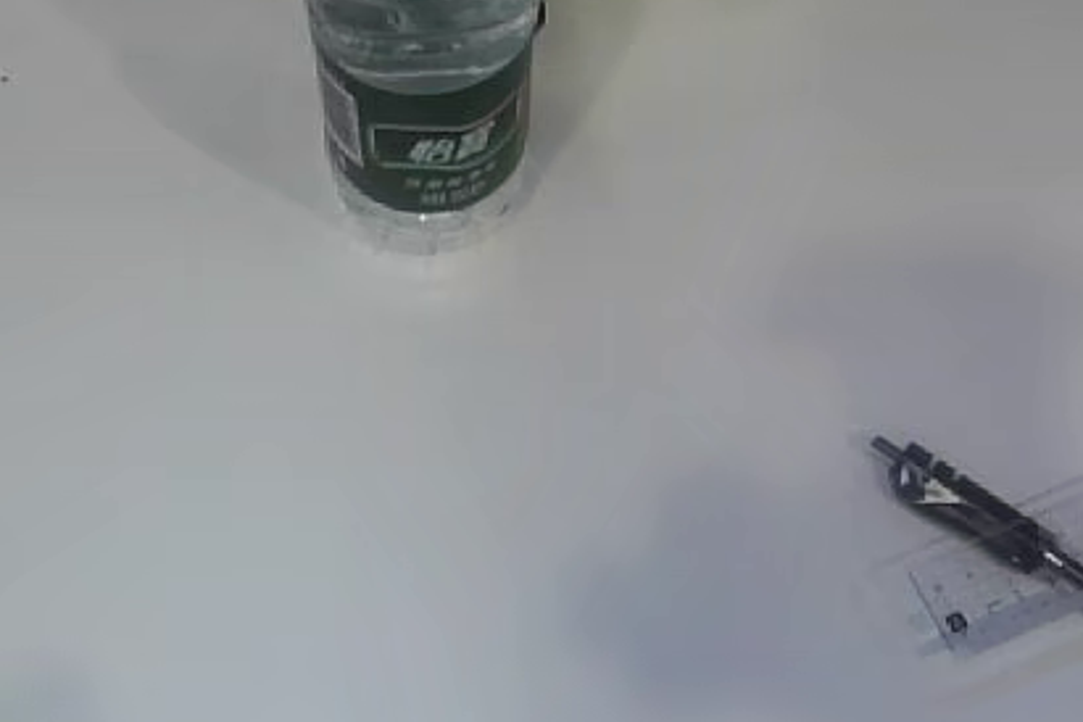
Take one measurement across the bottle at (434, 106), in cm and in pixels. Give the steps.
Real size ≈ 5.4 cm
Endpoints: (325, 106), (528, 106)
Size in the image = 528 - 325 = 203 px
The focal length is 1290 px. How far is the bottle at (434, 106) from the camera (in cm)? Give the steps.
Depth = focal length * real size / size in the image = 1290 * 5.4 / 203 = 34.3 cm
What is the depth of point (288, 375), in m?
0.389
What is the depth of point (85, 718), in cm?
35.5
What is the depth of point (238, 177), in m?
0.409
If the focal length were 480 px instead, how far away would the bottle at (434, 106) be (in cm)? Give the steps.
Depth = focal length * real size / size in the image = 480 * 5.4 / 203 = 12.8 cm
